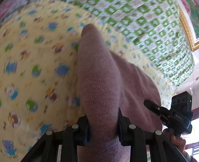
Please compute the straight-line distance between the point at (163, 92) and the point at (114, 127). [centimeters] Digits only. Answer: 52.9
Can you estimate how far the point at (106, 112) is from the point at (162, 62) in centimeters? Digits only. Answer: 55.8
Estimate the distance from the camera to the point at (163, 92). [centimeters] Digits only. Answer: 44.8
